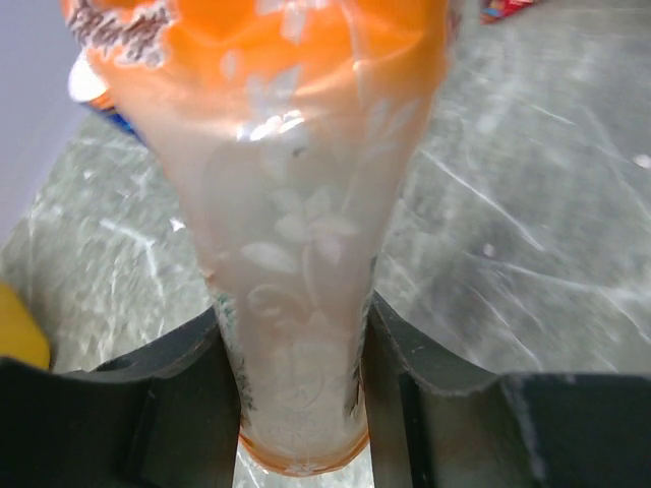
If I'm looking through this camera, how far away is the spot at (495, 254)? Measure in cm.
26.5 cm.
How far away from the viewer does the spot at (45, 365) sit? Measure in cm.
40.3 cm.
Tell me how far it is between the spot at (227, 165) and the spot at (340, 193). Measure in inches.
0.7 in.
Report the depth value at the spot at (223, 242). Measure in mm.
74 mm.
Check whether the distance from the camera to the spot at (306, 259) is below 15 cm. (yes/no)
Yes.
